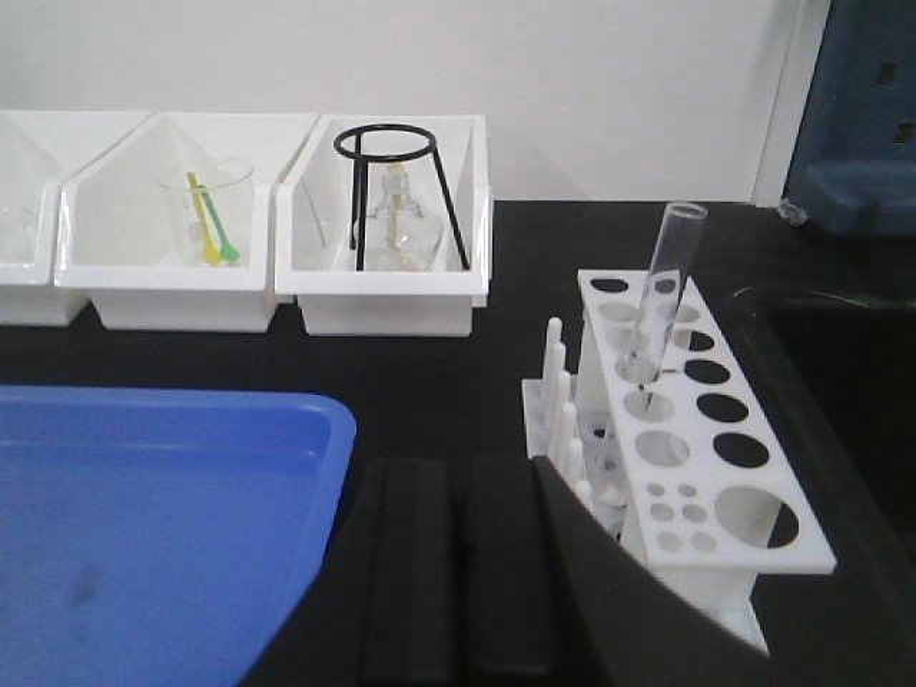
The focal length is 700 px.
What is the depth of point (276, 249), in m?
0.51
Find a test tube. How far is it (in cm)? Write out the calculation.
Pixel: (684, 218)
Edges: (638, 382), (688, 203)
Span in the image = sqrt((688 - 638)^2 + (382 - 203)^2) = 186 px
Real span: about 9.2 cm
Depth = focal length * real span / span in the image = 700 * 9.2 / 186 = 34.6 cm
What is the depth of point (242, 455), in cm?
44.3
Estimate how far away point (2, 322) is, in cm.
56.7
